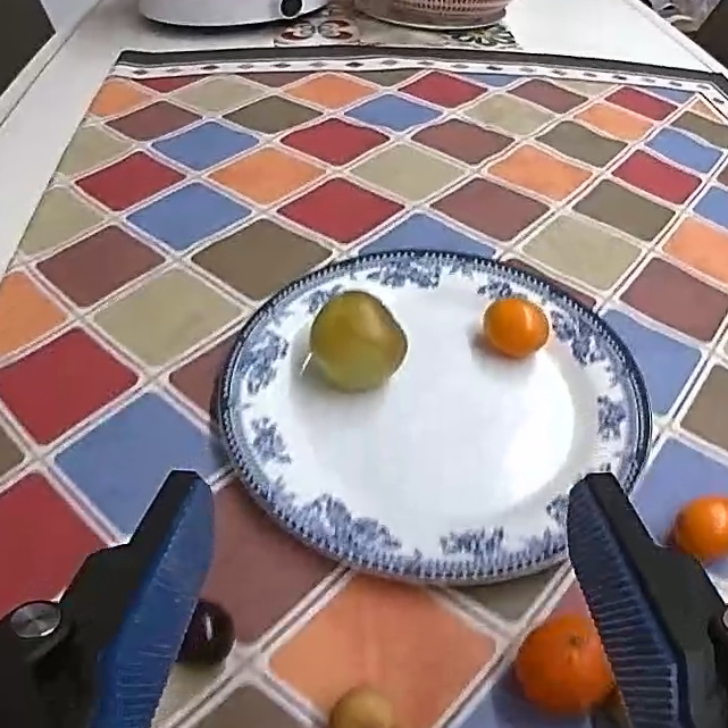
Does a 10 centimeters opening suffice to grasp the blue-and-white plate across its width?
No.
